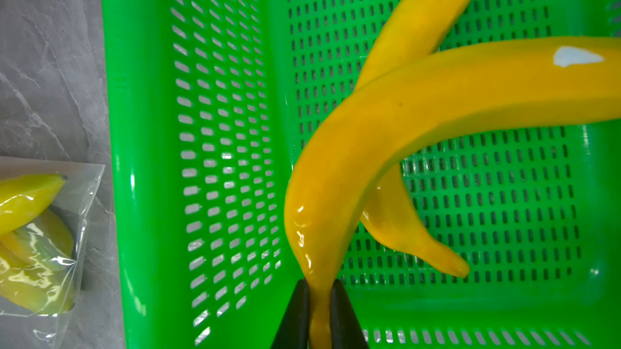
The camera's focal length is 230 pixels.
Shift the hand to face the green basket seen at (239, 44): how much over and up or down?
left by 5.2 cm and up by 8.5 cm
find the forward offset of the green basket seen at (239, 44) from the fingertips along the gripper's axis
9.6 cm
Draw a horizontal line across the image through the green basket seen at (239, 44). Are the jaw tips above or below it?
below
